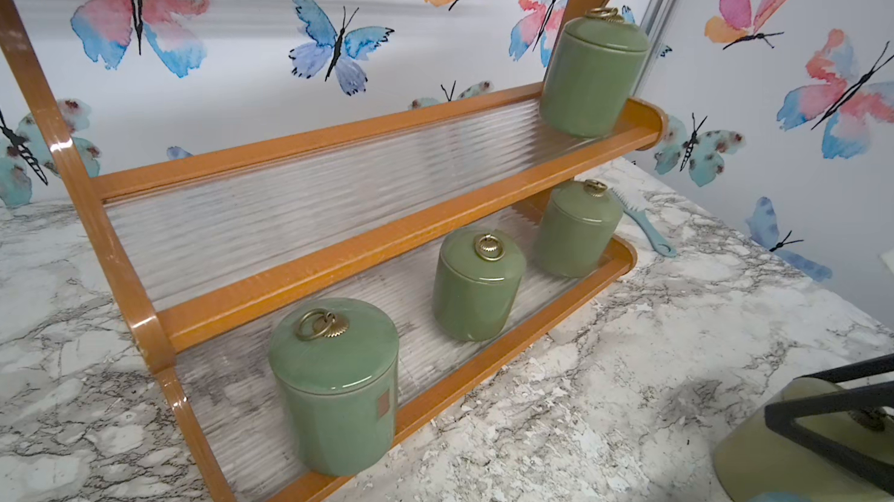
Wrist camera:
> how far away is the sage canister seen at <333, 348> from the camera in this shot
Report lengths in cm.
Around 23.7 cm.
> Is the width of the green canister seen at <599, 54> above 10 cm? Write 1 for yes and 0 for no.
0
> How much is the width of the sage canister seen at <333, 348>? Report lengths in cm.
Best guess: 6.9 cm.
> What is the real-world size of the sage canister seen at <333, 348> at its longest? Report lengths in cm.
About 10.8 cm.
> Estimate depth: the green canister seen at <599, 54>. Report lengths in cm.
33.5 cm, roughly.
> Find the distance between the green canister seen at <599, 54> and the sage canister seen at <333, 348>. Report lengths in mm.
It's about 312 mm.
